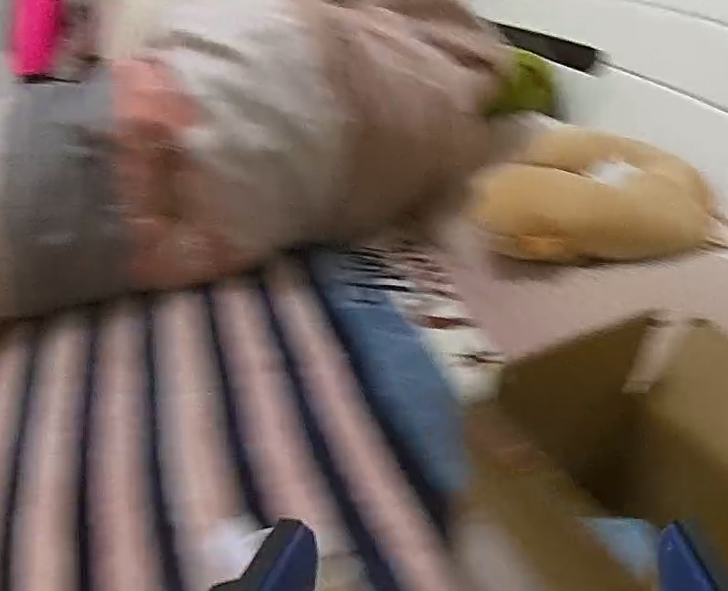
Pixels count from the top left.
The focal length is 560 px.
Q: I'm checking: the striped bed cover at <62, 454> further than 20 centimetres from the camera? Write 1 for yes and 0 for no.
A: 1
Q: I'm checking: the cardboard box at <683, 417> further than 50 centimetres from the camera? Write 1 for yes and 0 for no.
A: 0
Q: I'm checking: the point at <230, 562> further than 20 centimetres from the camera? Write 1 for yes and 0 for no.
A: 1
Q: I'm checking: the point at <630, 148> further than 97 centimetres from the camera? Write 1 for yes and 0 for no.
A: 0
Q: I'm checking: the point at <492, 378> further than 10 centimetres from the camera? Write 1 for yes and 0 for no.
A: 1
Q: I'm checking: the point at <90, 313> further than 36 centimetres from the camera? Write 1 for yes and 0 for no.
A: 1
